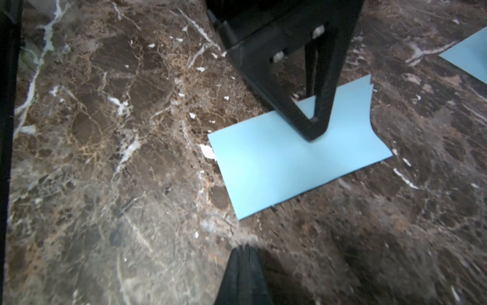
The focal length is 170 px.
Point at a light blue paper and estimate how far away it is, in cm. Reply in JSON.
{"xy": [273, 165], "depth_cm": 12.2}
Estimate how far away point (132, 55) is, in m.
0.18
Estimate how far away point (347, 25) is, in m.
0.08
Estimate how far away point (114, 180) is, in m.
0.12
